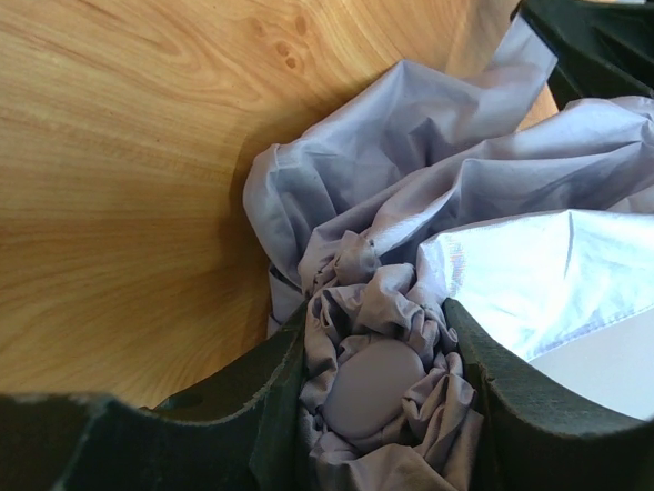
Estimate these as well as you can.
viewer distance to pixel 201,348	0.146m
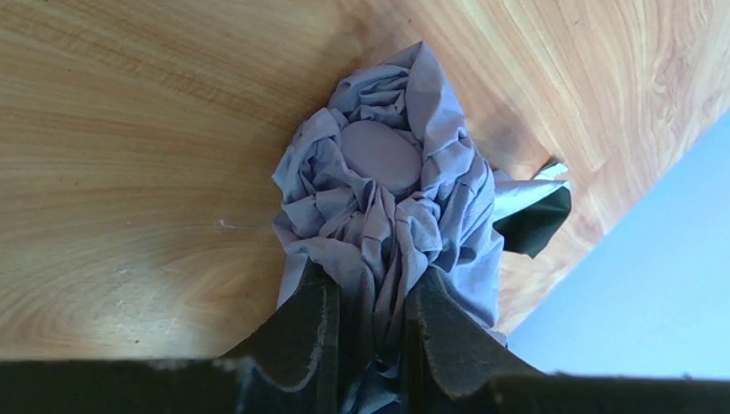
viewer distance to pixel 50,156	0.093m
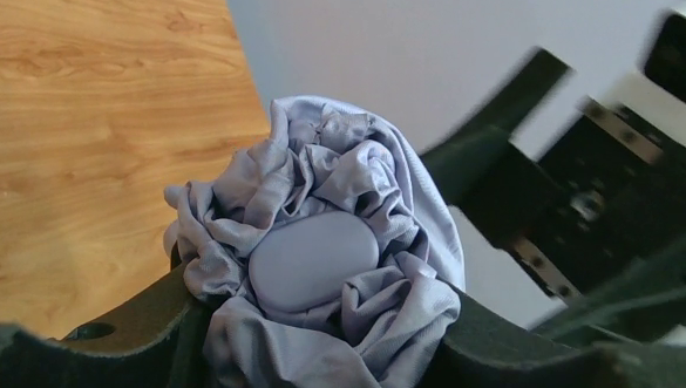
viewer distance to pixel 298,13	0.811m
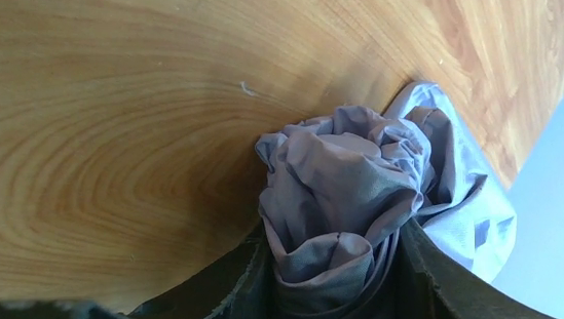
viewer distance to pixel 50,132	0.086m
